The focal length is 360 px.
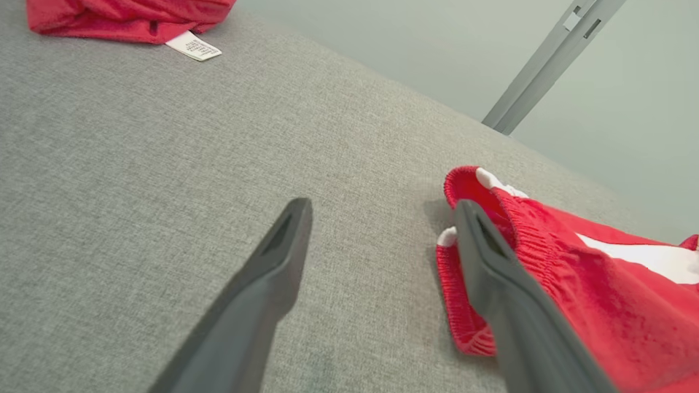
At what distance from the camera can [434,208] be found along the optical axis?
0.824 feet

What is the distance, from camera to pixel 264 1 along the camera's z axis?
637 millimetres

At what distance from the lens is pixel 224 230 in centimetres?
18.1

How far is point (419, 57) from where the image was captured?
0.66m

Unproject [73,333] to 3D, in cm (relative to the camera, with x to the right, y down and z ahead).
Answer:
(-10.3, 5.1, 13.4)

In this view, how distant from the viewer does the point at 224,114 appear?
235mm

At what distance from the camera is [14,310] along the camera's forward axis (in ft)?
0.43

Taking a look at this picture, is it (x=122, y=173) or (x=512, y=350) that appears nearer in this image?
(x=512, y=350)

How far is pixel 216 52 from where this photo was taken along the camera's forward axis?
278 mm

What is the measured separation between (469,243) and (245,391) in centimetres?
6.1

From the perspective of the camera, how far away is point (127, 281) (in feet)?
0.50

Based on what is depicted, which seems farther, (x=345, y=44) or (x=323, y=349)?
(x=345, y=44)

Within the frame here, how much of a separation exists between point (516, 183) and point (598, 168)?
22.59 inches

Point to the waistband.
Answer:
[536, 250]

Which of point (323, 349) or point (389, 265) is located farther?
point (389, 265)

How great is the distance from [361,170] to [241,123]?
8.5 centimetres

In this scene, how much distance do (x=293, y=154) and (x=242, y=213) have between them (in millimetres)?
60

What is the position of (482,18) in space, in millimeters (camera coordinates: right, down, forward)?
(229, -306, 592)
